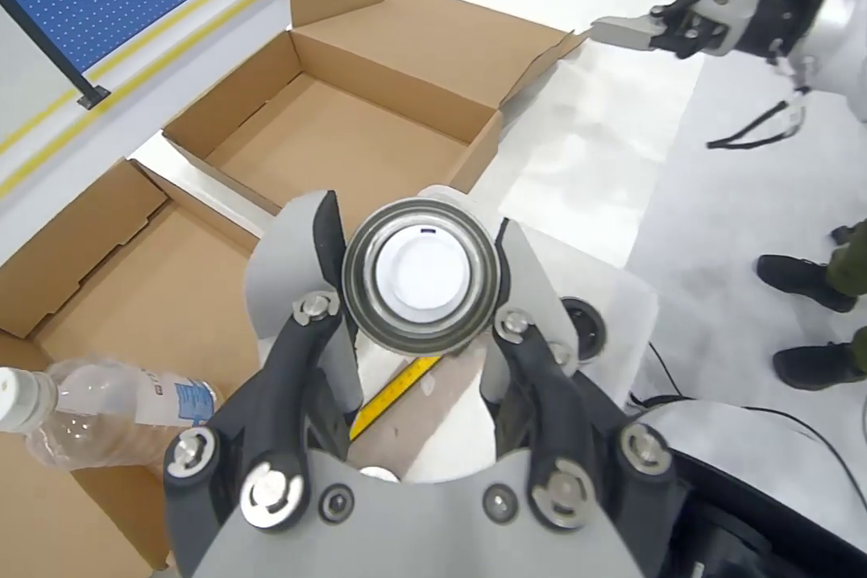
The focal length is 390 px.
viewer distance to the small metal can @ (421, 264) ... 4 inches.
the small metal can @ (421, 264) width, estimated ... 2 inches.
